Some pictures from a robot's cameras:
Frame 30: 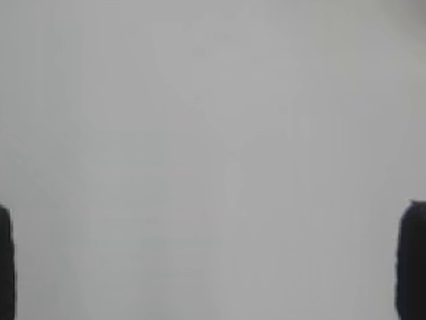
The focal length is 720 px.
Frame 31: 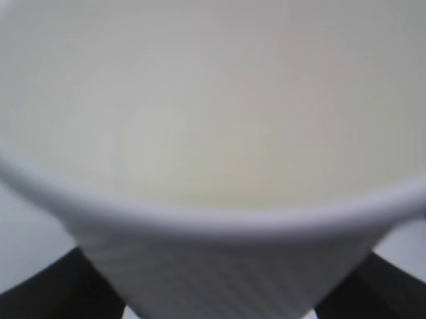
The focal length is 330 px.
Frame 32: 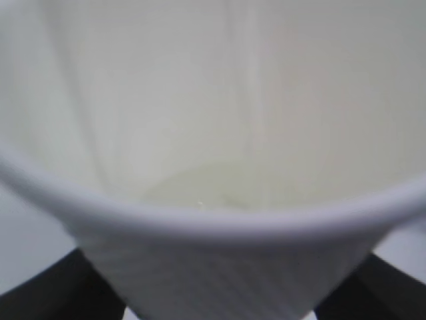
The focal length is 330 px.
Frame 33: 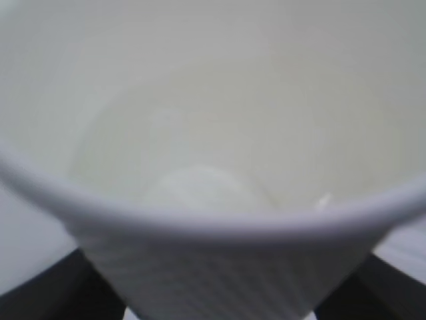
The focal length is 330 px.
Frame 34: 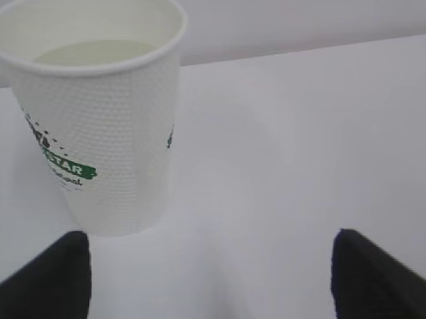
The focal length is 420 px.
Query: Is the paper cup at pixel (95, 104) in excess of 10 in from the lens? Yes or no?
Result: No.
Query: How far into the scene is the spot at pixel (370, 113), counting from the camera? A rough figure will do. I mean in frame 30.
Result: Depth: 17 in.
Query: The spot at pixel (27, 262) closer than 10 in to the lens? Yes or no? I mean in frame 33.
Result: No.
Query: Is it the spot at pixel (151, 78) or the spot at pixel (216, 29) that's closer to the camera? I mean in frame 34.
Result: Looks like the spot at pixel (151, 78).
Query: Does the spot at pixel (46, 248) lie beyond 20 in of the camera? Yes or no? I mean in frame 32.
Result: No.
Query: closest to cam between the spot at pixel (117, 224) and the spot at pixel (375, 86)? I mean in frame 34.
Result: the spot at pixel (117, 224)
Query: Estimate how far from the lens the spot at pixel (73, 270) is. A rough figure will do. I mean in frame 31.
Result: About 3 in from the camera.
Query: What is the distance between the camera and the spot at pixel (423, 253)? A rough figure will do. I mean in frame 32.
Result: Around 13 in.
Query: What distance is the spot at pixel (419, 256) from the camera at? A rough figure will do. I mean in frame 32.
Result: It's roughly 13 in from the lens.
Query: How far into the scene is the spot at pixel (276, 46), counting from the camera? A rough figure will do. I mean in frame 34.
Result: About 17 in from the camera.
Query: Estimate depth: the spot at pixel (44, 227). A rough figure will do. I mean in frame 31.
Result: Roughly 15 in from the viewpoint.
